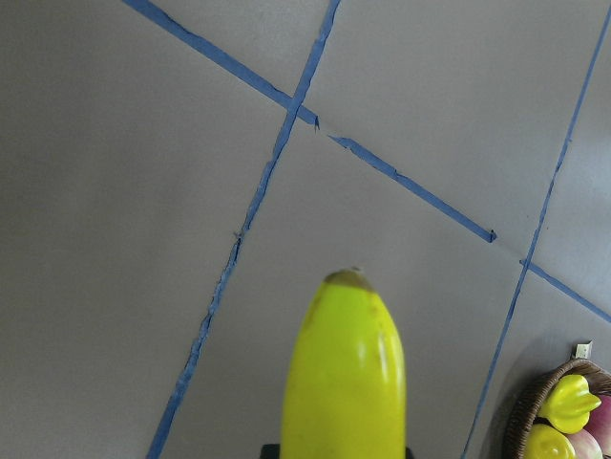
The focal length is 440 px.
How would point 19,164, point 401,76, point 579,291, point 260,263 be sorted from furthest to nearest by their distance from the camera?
point 579,291 > point 401,76 > point 260,263 > point 19,164

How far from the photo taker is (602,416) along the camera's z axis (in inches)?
25.16

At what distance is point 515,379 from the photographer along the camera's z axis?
59.5 centimetres

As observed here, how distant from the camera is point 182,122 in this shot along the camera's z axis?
301 millimetres

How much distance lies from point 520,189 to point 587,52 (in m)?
0.227

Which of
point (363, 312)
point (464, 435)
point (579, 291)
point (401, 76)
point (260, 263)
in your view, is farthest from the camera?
point (579, 291)

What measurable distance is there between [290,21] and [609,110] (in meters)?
0.556

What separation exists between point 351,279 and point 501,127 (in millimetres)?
441

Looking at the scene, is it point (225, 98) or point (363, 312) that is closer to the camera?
point (363, 312)

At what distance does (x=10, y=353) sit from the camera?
0.262 m

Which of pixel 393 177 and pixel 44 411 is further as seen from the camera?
pixel 393 177

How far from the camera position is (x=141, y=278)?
0.299 m

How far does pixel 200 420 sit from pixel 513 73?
48.2 centimetres

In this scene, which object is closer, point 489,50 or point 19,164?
point 19,164

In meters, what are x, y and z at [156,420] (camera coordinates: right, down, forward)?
(-0.107, 0.135, 0.318)

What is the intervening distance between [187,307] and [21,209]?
122mm

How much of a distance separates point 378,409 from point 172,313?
0.709ft

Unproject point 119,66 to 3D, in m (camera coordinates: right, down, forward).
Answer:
(-0.115, -0.102, 0.274)

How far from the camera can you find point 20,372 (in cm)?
26.6

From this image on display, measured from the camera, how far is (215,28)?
1.001 feet

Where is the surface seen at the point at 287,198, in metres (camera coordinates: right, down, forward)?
(-0.015, -0.027, 0.356)

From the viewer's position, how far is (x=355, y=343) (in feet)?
0.442

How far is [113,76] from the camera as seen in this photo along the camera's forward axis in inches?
10.75
